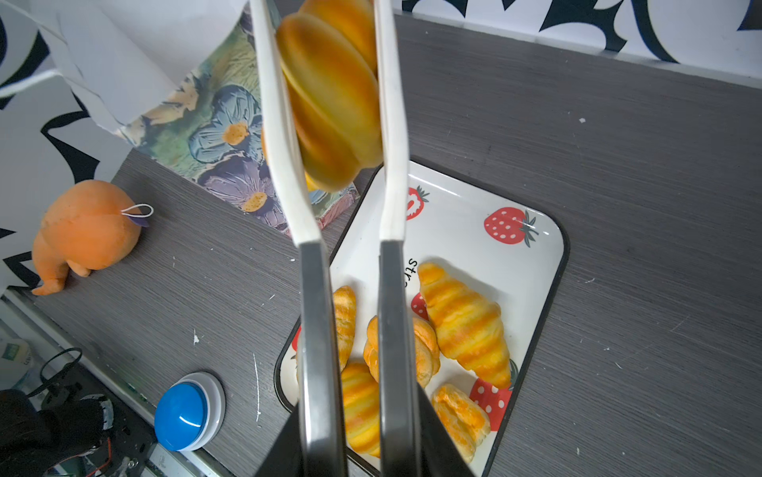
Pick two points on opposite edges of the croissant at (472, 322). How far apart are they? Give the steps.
True size ≈ 7.3 cm
Endpoints: (436, 335), (500, 313)
Apparent size = √((500 − 436)² + (335 − 313)²) = 68 px
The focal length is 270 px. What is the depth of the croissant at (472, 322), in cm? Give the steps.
Distance from the camera = focal length × true size ÷ apparent size = 270 × 7.3 ÷ 68 = 29.0 cm
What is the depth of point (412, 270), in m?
0.360
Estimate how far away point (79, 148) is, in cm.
50.4
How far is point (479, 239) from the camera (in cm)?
35.4
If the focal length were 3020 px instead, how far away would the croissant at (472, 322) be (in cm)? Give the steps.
Distance from the camera = focal length × true size ÷ apparent size = 3020 × 7.3 ÷ 68 = 324.2 cm
